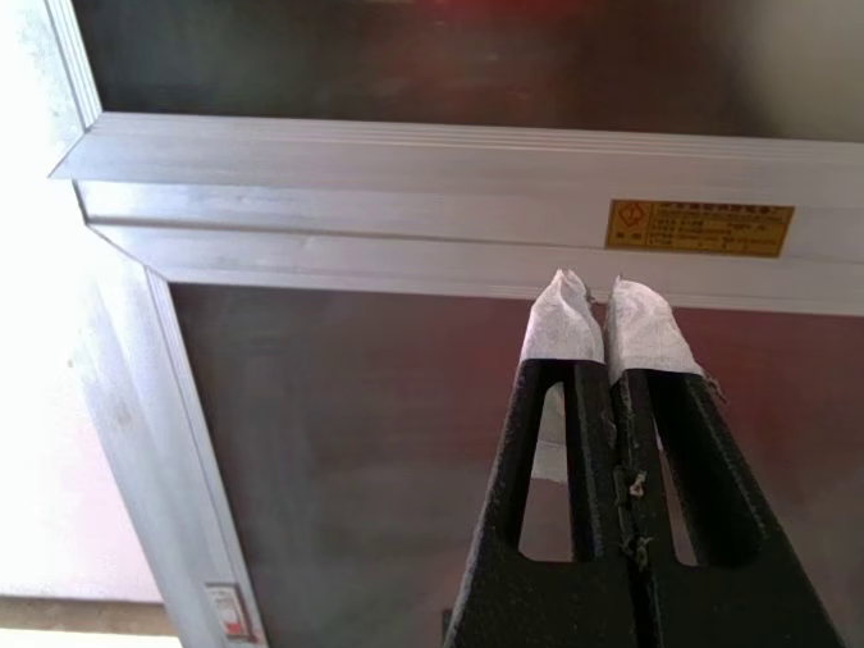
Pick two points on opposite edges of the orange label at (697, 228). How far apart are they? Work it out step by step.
Real span ≈ 8.7 cm
Edges: (607, 225), (789, 232)
Span in pixels = √((789 - 607)² + (232 - 225)²) = 182 px
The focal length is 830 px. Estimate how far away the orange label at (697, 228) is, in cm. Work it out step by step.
Depth = focal length × real span / span in pixels = 830 × 8.7 / 182 = 39.7 cm
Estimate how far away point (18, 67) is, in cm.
34.9
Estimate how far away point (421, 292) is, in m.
0.418
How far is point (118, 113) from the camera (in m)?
0.367
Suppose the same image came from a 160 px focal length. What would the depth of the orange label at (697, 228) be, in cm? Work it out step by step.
Depth = focal length × real span / span in pixels = 160 × 8.7 / 182 = 7.6 cm
